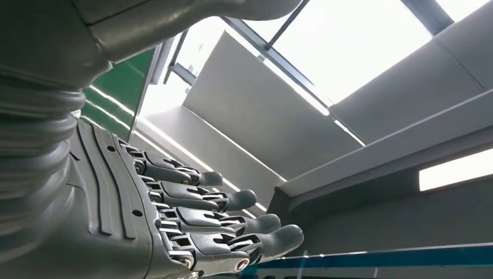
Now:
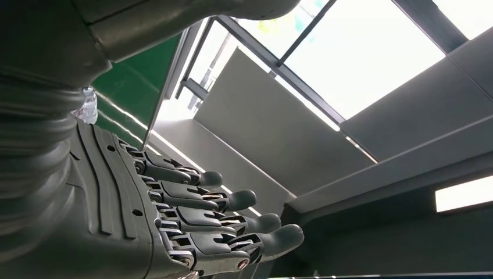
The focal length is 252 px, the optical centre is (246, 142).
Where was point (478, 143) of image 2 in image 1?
[461, 124]
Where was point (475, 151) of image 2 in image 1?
[457, 133]
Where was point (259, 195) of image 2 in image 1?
[250, 179]
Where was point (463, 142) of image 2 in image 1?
[447, 123]
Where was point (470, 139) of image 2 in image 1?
[453, 121]
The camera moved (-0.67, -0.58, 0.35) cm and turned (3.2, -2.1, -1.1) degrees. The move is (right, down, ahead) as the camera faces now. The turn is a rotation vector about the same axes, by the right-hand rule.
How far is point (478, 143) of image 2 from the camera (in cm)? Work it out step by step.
In image 1: (461, 124)
Lens distortion: small
With the camera's turn undone = (461, 124) rotated by (-3.2, 2.1, 1.1) degrees = (477, 142)
Parallax in x = 477 - 478 = -1 px, too small to triangulate
Depth by eye ~ 212.7 cm
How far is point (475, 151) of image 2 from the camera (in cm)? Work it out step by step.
In image 1: (457, 133)
Lens distortion: small
With the camera's turn undone = (457, 133) rotated by (-3.2, 2.1, 1.1) degrees = (473, 151)
Parallax in x = 473 - 475 = -2 px, too small to triangulate
Depth by eye ~ 218.3 cm
